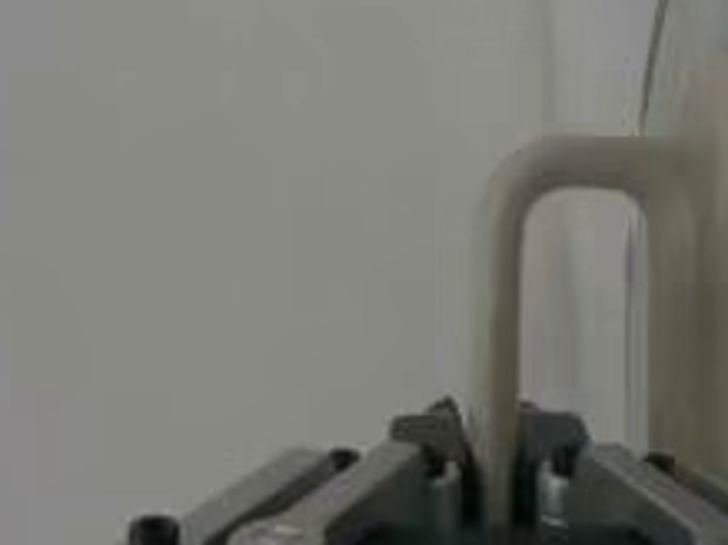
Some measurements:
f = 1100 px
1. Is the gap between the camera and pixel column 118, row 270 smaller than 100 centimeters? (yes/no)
Yes
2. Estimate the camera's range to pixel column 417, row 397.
60.0 centimeters
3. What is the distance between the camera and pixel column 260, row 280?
59.0 centimeters
